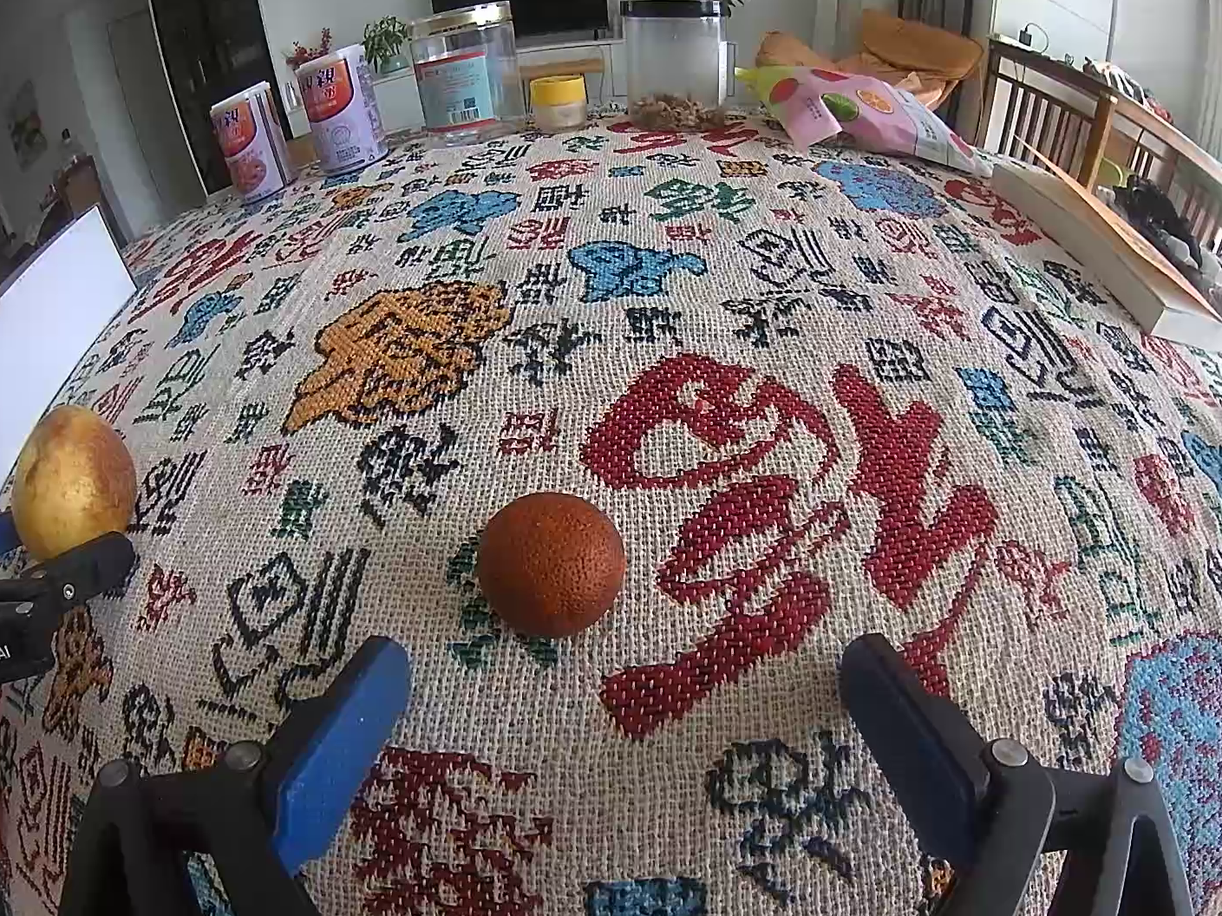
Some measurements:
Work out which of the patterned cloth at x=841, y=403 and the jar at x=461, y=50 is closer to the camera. patterned cloth
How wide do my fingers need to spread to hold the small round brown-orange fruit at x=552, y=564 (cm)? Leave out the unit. 3.2
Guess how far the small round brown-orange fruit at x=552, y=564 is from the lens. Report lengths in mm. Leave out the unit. 107
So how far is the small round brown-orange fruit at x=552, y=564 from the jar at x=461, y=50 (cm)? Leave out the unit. 42.5
